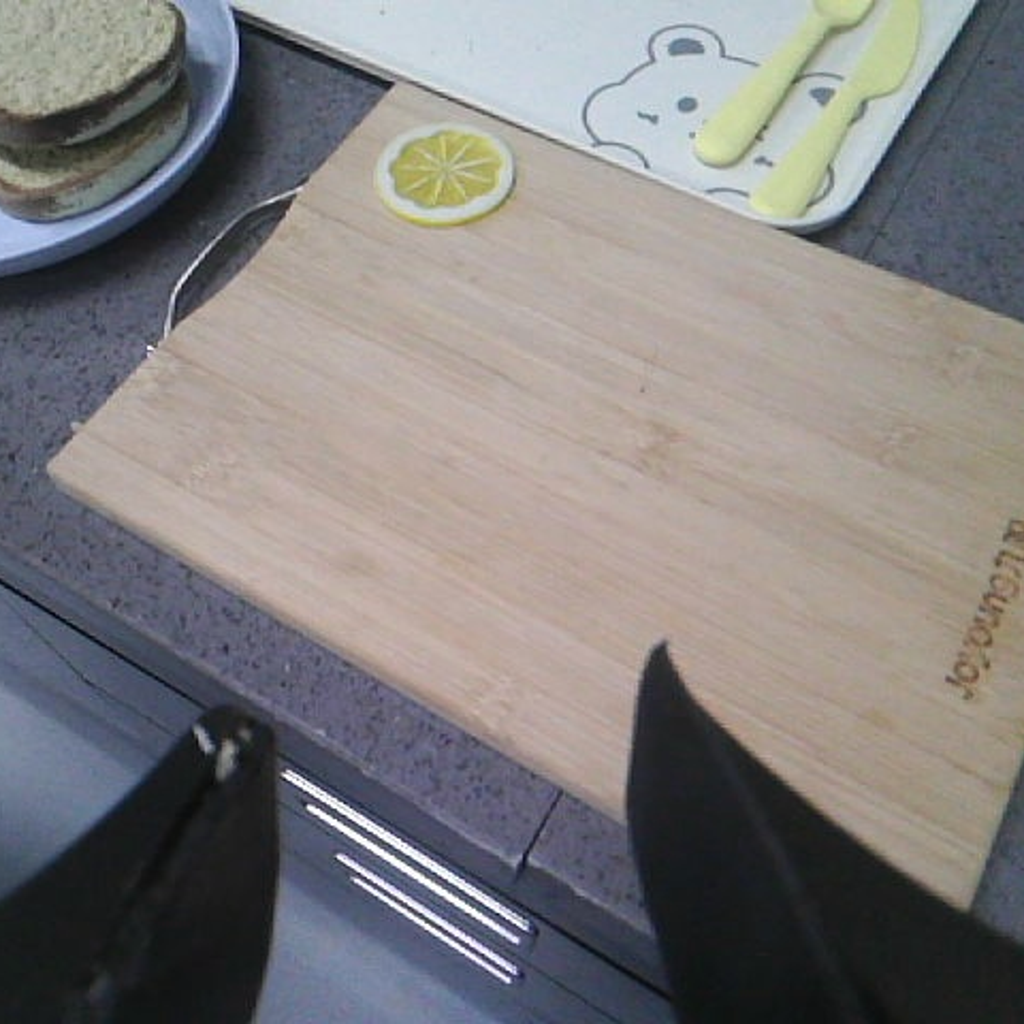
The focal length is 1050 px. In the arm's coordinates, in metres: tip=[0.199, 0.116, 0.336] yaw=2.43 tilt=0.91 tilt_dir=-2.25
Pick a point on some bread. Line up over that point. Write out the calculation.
Bread: at (30, 73)
Spot straight below the gripper: (482, 996)
Error right in the image: about -0.170 m
Error up in the image: about 0.338 m
Image right, in the arm's axes = (cos(yaw), sin(yaw)) = (cos(2.43), sin(2.43)) = (-0.757, 0.653)
Image up, in the arm's axes = (-sin(yaw), cos(yaw)) = (-0.653, -0.757)
Move = error right * image right + error up * image up = -0.170 * (-0.757, 0.653) + 0.338 * (-0.653, -0.757) = (-0.092, -0.367) m
New position = tip + move = (0.199, 0.116) + (-0.092, -0.367) = (0.107, -0.251) m
Distance to move = sqrt((-0.092)^2 + (-0.367)^2) = 0.378 m
Lined up before the move (within 0.02 m)? 0.378 >= 0.02, so no
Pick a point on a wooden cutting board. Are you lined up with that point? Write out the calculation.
Wooden cutting board: at (566, 432)
Spot straight below the gripper: (482, 996)
Error right in the image: about 0.038 m
Error up in the image: about 0.183 m
Image right, in the arm's axes = (cos(yaw), sin(yaw)) = (cos(2.43), sin(2.43)) = (-0.757, 0.653)
Image up, in the arm's axes = (-sin(yaw), cos(yaw)) = (-0.653, -0.757)
Move = error right * image right + error up * image up = 0.038 * (-0.757, 0.653) + 0.183 * (-0.653, -0.757) = (-0.148, -0.114) m
New position = tip + move = (0.199, 0.116) + (-0.148, -0.114) = (0.051, 0.002) m
Distance to move = sqrt((-0.148)^2 + (-0.114)^2) = 0.187 m
Lined up (within 0.02 m)? 0.187 >= 0.02, so no
